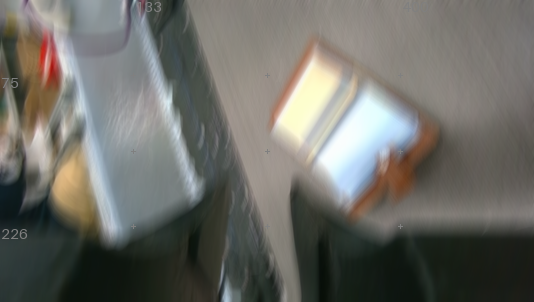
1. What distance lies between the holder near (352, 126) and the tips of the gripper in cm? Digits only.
14.6
